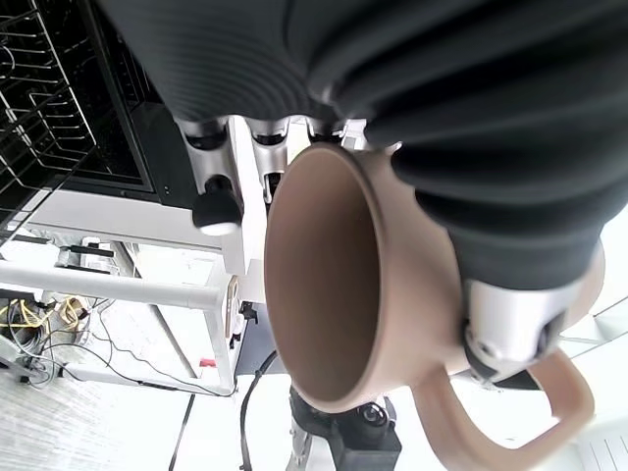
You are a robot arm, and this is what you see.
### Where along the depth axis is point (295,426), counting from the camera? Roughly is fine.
23 centimeters

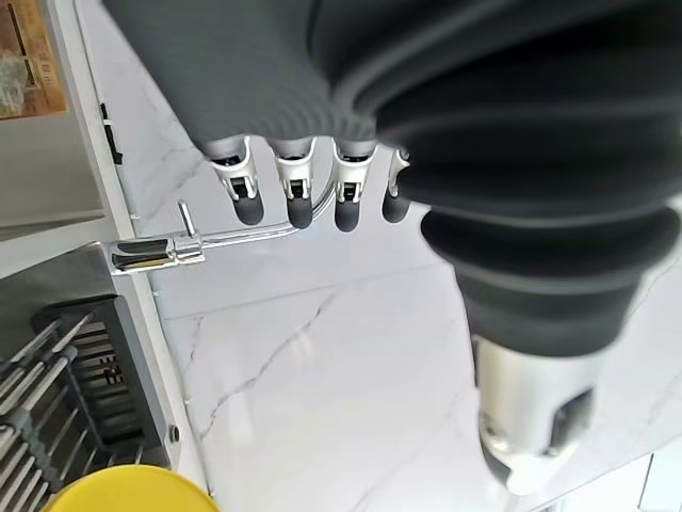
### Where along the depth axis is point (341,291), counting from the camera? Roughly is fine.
66 centimeters

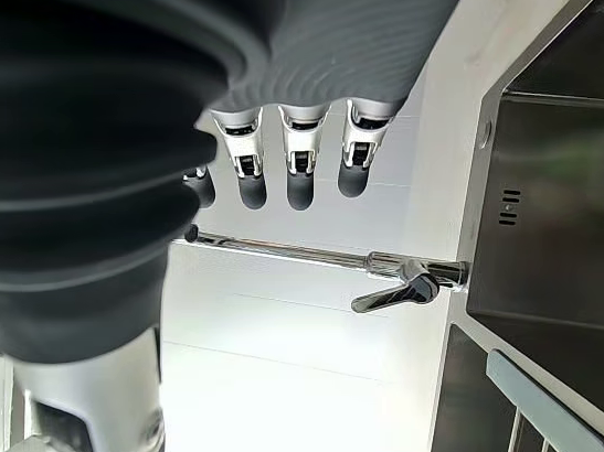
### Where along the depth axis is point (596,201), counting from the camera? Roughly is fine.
46 centimeters

